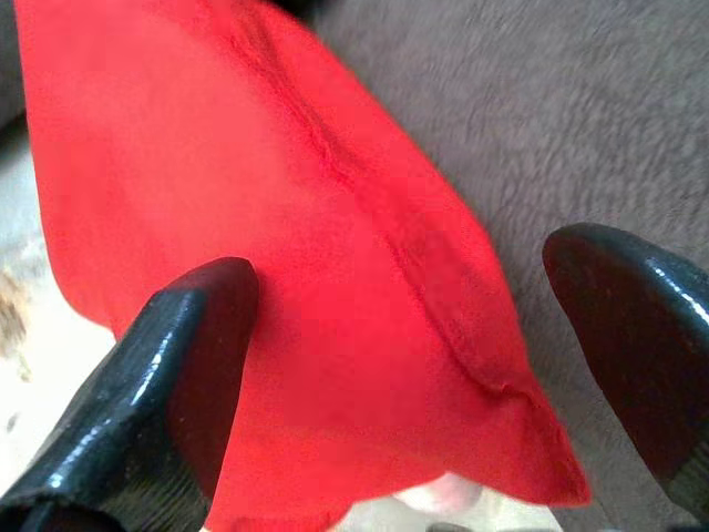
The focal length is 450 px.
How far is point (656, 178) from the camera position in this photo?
0.120 meters

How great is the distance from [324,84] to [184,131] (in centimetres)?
4.2

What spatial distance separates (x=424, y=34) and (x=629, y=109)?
70 millimetres

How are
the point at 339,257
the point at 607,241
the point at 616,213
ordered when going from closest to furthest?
the point at 607,241 → the point at 339,257 → the point at 616,213

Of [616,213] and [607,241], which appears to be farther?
[616,213]

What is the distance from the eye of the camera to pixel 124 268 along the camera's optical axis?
0.461 ft

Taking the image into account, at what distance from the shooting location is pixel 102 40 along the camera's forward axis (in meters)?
0.142

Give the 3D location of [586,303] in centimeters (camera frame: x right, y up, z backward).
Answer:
(4.6, -0.8, -8.8)

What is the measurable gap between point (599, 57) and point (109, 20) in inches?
5.96

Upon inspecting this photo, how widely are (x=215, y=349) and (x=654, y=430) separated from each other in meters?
0.072

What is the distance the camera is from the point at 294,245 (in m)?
0.103

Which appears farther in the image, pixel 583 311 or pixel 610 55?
pixel 610 55

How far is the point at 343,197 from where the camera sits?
10.3cm

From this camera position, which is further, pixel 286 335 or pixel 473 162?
pixel 473 162

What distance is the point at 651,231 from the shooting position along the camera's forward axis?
119 mm

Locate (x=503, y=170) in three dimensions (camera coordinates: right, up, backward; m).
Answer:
(0.046, 0.029, -0.137)

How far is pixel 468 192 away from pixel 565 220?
3.0cm

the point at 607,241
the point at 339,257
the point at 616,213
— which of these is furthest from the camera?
the point at 616,213

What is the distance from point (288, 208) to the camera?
10.5cm

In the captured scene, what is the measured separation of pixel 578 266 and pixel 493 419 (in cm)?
3.7

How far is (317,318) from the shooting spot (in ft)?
0.324

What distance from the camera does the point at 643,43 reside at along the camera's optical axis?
0.123 metres

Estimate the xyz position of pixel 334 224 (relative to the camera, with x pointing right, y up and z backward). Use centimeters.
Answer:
(-0.5, 0.9, -10.2)
